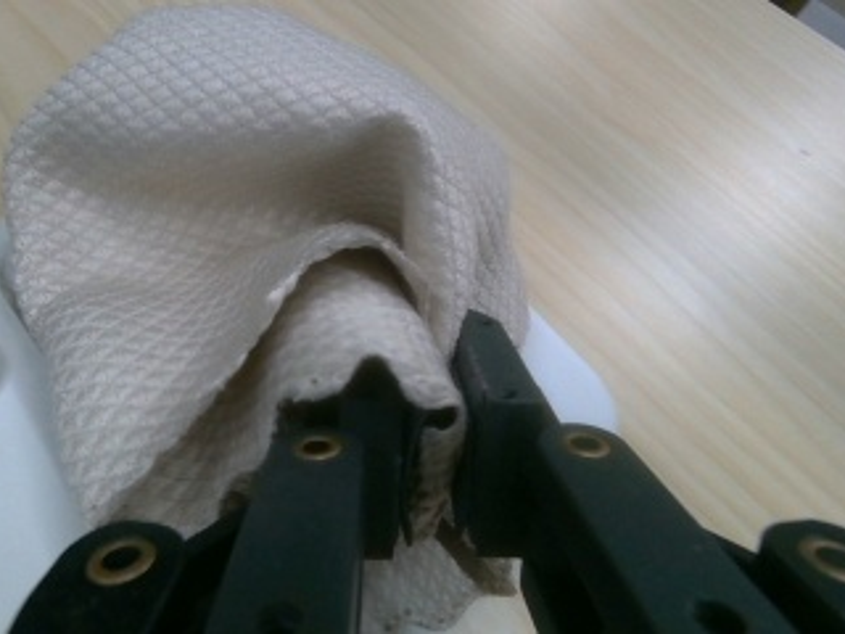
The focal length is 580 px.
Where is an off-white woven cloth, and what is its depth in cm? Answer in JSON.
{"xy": [257, 194], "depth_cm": 9.1}
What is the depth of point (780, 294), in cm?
18.9
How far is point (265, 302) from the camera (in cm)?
8.2
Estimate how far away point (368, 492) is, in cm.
7.3
